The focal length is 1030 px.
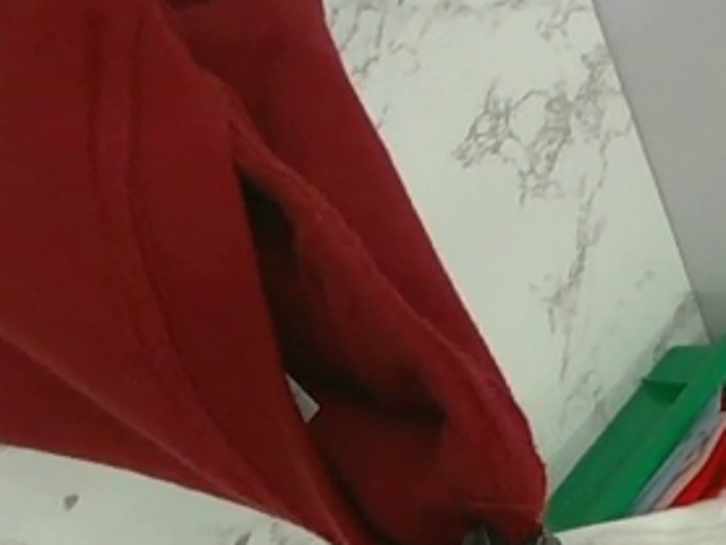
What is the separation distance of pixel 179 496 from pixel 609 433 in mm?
272

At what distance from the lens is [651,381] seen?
615mm

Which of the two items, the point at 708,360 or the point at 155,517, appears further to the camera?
the point at 708,360

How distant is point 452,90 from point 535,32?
7.1 cm

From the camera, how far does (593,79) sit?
60.4 cm

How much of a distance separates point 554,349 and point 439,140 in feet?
0.458

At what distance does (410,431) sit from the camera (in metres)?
0.164

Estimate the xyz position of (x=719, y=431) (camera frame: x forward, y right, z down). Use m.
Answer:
(0.563, 0.204, 0.090)

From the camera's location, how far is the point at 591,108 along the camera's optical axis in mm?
602

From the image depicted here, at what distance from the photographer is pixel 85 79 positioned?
0.203 meters

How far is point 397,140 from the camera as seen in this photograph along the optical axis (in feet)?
1.715

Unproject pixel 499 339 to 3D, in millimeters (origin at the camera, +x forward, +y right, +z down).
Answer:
(560, 75, 37)

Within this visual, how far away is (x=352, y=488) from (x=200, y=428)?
1.38 inches

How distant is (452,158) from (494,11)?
0.083 m

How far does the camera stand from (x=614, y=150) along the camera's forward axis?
61.4cm

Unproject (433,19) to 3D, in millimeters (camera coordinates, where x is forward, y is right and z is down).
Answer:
(537, 37, -126)

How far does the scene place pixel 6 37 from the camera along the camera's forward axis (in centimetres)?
21.0

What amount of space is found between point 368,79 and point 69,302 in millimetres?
329

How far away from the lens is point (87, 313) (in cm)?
20.1
